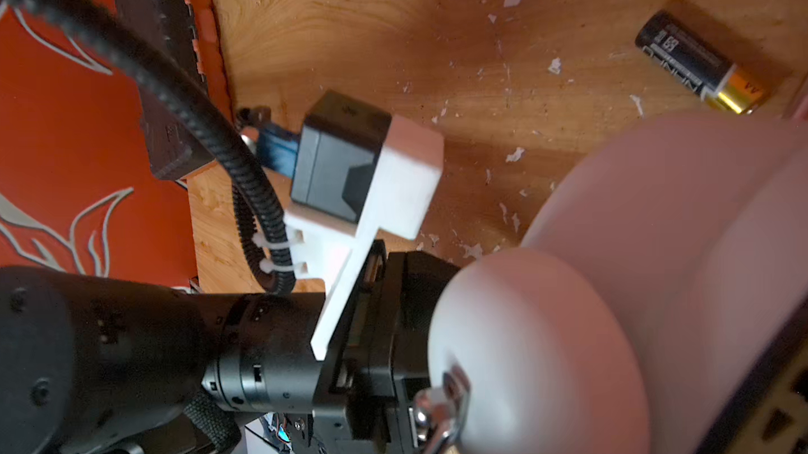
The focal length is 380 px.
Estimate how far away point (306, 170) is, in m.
0.13
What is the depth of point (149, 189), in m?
0.63
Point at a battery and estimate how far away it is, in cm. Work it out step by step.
Position in the image: (718, 80)
Opposite edges: (644, 25), (754, 109)
Span in the image = sqrt((754 - 644)^2 + (109 - 25)^2) = 138 px
Actual span: about 4.9 cm
Distance from the camera = focal length * actual span / span in the image = 380 * 4.9 / 138 = 13.5 cm
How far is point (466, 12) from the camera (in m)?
0.21
